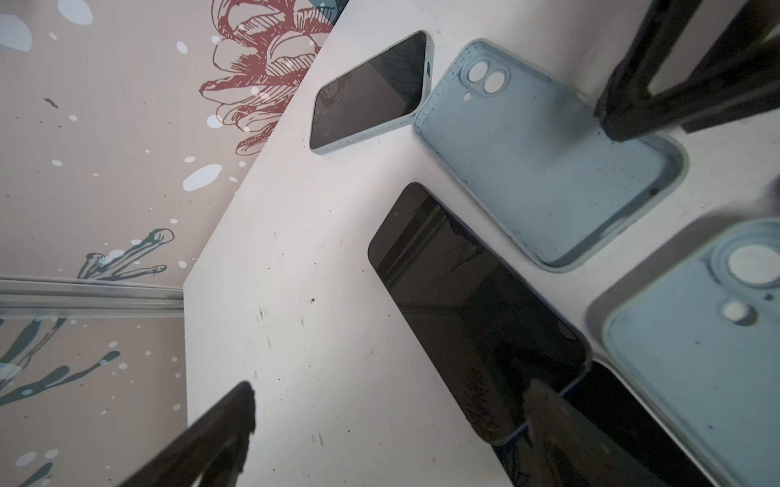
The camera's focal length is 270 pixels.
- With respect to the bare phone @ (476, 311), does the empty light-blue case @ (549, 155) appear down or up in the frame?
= up
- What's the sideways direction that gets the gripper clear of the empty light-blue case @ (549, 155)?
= left
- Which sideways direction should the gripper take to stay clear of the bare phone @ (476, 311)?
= left
